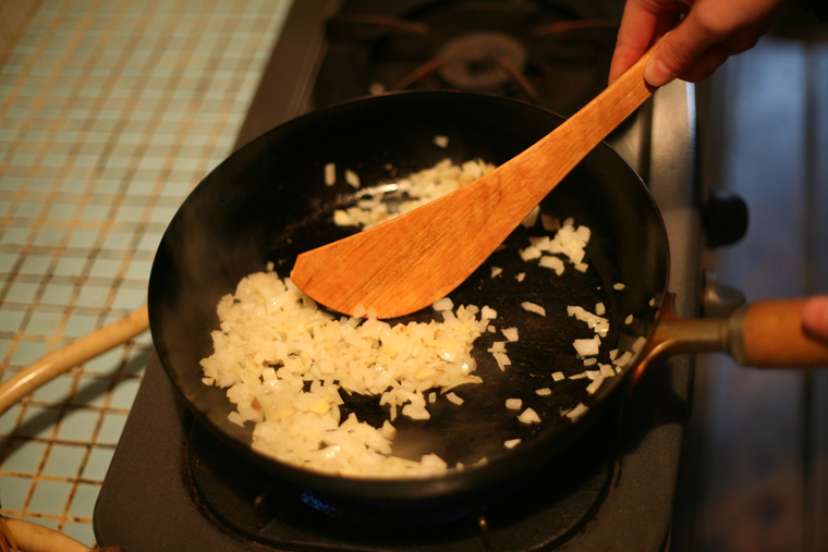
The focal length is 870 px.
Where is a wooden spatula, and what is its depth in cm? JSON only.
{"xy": [458, 219], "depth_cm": 45.7}
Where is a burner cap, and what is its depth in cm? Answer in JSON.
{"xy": [481, 60], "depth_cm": 54.1}
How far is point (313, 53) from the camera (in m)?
0.57
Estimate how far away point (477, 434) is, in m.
0.41
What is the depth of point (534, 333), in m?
0.45
